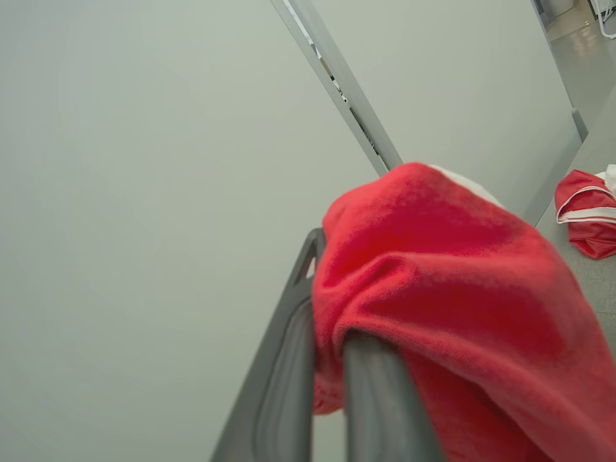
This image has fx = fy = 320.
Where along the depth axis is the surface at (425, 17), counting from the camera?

76.9 cm

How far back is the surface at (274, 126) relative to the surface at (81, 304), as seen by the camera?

14.5 cm

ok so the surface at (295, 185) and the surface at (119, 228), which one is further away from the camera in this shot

The surface at (295, 185)

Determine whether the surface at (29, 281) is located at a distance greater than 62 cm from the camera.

No

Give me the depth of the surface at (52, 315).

41.6 cm

